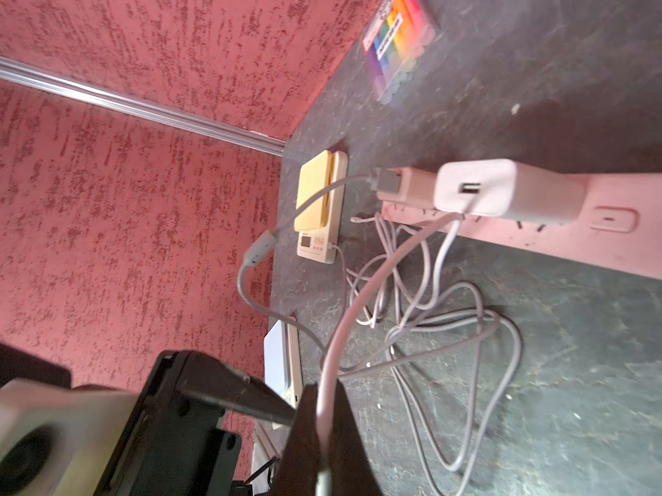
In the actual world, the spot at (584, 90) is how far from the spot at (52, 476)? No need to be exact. 32 centimetres.
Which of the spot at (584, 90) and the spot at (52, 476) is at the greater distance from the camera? The spot at (584, 90).
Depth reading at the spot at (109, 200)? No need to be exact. 66 centimetres.
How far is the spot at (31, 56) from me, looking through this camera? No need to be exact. 56 centimetres.
